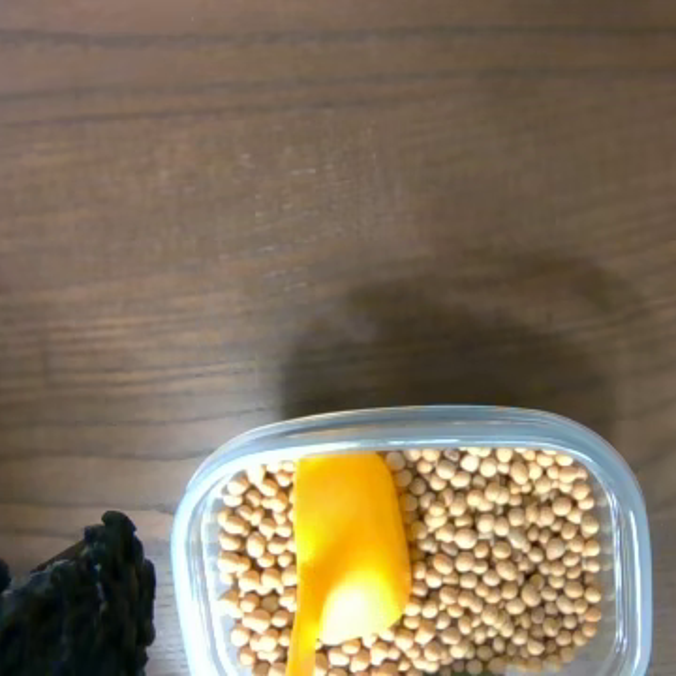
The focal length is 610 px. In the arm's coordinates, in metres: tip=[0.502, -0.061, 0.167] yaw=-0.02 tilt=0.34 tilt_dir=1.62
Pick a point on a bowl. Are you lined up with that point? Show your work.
Bowl: at (384, 430)
Where the gripper would land: (439, 413)
Gap right in the picture ≈ -0.018 m
Gap up in the picture ≈ -0.005 m
Picture right, in the arm's axes = (cos(yaw), sin(yaw)) = (cos(-0.02), sin(-0.02)) = (1.000, -0.020)
Picture up, in the arm's axes = (-sin(yaw), cos(yaw)) = (0.020, 1.000)
Move = gap right × picture right + gap up × picture up = -0.018 × (1.000, -0.020) + (-0.005) × (0.020, 1.000) = (-0.018, -0.005) m
Target = tip + move = (0.502, -0.061) + (-0.018, -0.005) = (0.484, -0.066) m
Distance to move = √((-0.018)² + (-0.005)²) = 0.019 m
Lined up (within 0.02 m)? 0.019 < 0.02, so yes
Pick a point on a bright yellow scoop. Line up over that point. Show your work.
Bright yellow scoop: at (350, 537)
Where the gripper would land: (439, 413)
Gap right in the picture ≈ -0.027 m
Gap up in the picture ≈ -0.039 m
Picture right, in the arm's axes = (cos(yaw), sin(yaw)) = (cos(-0.02), sin(-0.02)) = (1.000, -0.020)
Picture up, in the arm's axes = (-sin(yaw), cos(yaw)) = (0.020, 1.000)
Move = gap right × picture right + gap up × picture up = -0.027 × (1.000, -0.020) + (-0.039) × (0.020, 1.000) = (-0.028, -0.038) m
Target = tip + move = (0.502, -0.061) + (-0.028, -0.038) = (0.474, -0.099) m
Distance to move = √((-0.028)² + (-0.038)²) = 0.047 m
Lined up already (within 0.02 m)? 0.047 ≥ 0.02, so no
